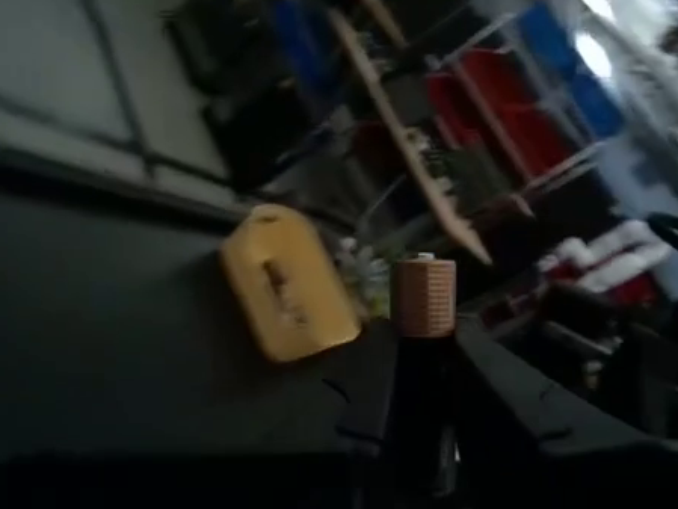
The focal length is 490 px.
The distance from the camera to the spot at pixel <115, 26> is 2.33 metres.
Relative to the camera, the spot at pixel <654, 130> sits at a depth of 3.22 metres.
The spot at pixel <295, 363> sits 0.50 metres from the camera.
